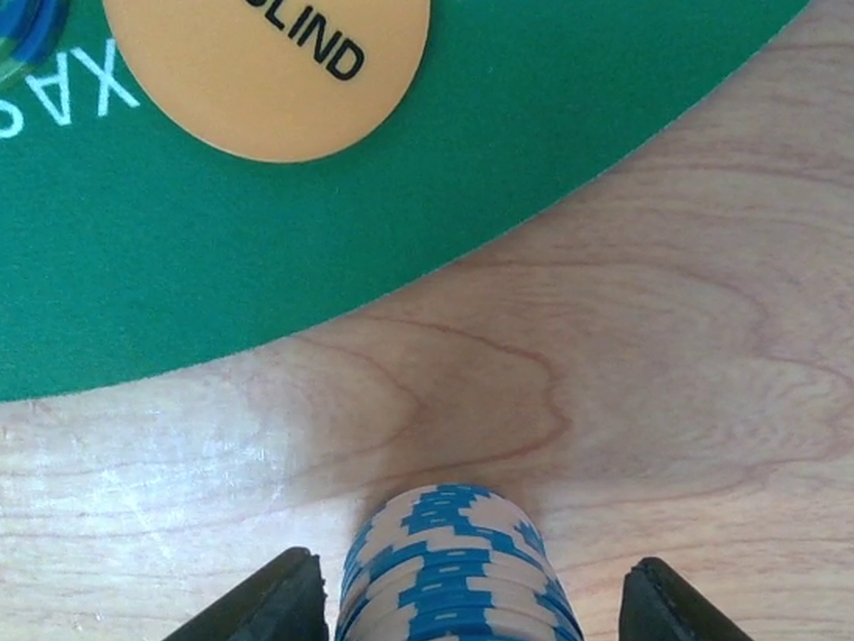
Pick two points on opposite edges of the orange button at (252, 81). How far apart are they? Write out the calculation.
Real size ≈ 4.2 cm
Opposite edges: (139, 81), (412, 81)
Size in pixels = 412 - 139 = 273 px
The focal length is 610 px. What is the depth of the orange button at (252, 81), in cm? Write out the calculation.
Depth = focal length · real size / size in pixels = 610 · 4.2 / 273 = 9.4 cm
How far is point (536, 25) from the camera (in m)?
0.098
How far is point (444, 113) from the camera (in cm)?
10.1
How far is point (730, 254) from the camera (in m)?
0.113
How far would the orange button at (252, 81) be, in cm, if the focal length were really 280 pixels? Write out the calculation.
Depth = focal length · real size / size in pixels = 280 · 4.2 / 273 = 4.3 cm
